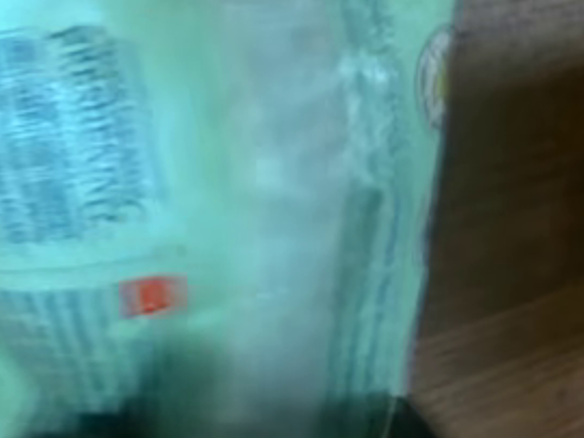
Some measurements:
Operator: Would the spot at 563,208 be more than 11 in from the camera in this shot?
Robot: no
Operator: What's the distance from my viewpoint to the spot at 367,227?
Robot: That's 8.6 cm.
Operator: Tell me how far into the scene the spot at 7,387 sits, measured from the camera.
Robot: The spot at 7,387 sits about 8.4 cm away.
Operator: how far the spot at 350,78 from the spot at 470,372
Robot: It's about 9.0 cm.
